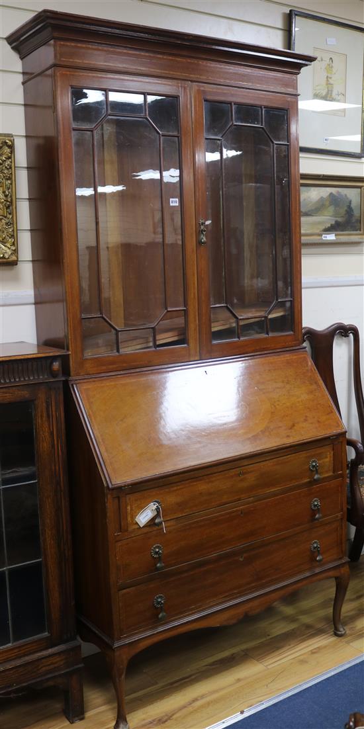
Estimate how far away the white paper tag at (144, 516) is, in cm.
219.3
